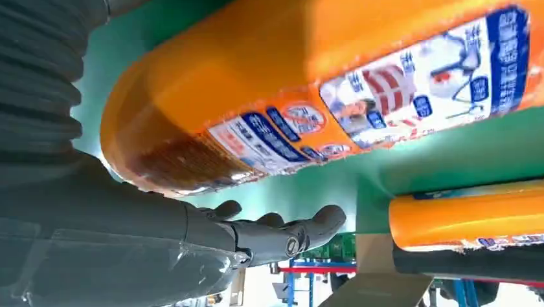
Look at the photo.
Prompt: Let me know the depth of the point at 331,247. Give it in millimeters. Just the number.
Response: 2669

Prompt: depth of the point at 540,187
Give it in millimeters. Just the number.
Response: 293

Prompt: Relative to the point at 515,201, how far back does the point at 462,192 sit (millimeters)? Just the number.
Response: 46

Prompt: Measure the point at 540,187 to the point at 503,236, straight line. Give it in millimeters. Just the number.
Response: 64

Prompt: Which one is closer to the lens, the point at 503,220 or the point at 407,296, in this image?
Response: point at 503,220

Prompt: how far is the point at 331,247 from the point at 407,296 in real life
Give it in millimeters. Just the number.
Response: 2159

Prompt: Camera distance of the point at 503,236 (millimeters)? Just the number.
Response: 307

